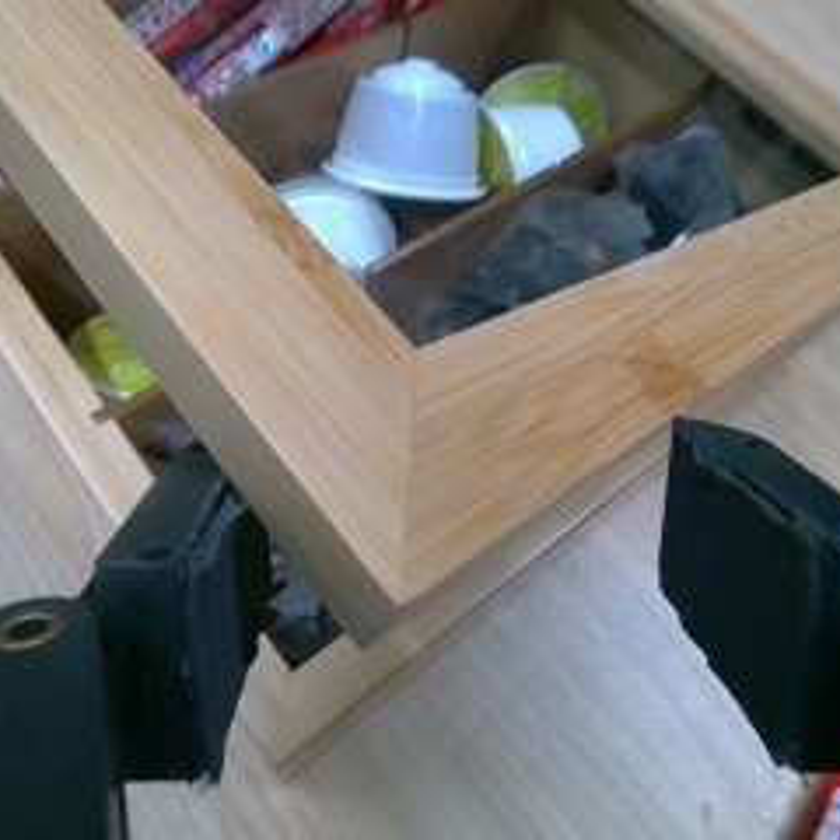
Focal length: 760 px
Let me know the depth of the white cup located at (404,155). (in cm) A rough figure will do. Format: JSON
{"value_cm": 22}

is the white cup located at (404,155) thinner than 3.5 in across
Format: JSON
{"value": true}

